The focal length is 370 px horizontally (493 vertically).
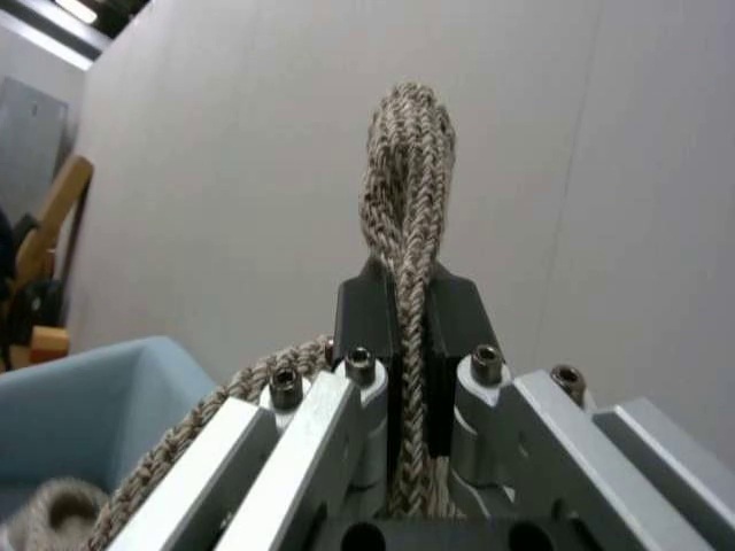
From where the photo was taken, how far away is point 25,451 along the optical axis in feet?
3.313

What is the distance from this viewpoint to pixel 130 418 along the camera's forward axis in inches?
45.45

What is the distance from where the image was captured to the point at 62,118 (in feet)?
11.652

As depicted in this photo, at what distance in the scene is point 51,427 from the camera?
1044 millimetres

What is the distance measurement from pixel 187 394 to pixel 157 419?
0.140m

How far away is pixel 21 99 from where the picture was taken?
3.349m

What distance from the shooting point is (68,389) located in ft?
3.496

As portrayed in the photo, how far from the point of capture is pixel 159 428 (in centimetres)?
101.8

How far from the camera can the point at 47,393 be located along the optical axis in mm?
1033

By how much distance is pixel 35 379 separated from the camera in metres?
1.020

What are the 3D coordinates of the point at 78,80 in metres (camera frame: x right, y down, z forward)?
(-2.945, -1.520, 3.791)

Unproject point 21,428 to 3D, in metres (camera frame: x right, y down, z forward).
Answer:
(-0.932, 0.308, 0.999)

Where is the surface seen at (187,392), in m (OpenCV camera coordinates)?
(-0.473, 0.230, 0.991)
